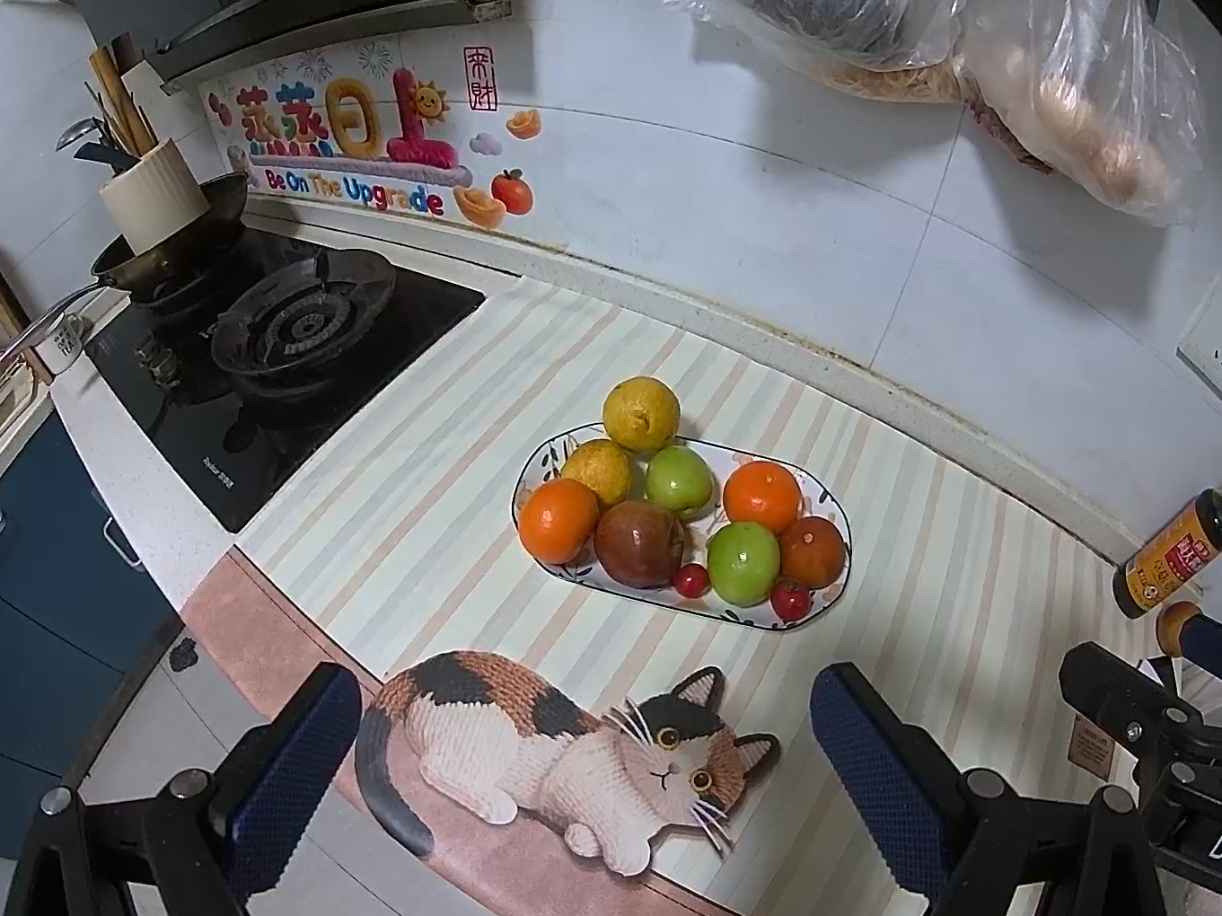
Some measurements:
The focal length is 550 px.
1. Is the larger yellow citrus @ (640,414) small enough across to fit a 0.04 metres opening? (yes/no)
No.
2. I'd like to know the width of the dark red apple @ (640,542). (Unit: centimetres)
Approximately 6.7 centimetres.
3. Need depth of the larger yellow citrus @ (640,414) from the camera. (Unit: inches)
Approximately 16.6 inches.
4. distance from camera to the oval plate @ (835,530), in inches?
Approximately 15.1 inches.
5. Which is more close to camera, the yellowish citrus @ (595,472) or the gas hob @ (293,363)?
The yellowish citrus.
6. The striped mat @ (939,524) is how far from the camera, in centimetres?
Approximately 45.2 centimetres.
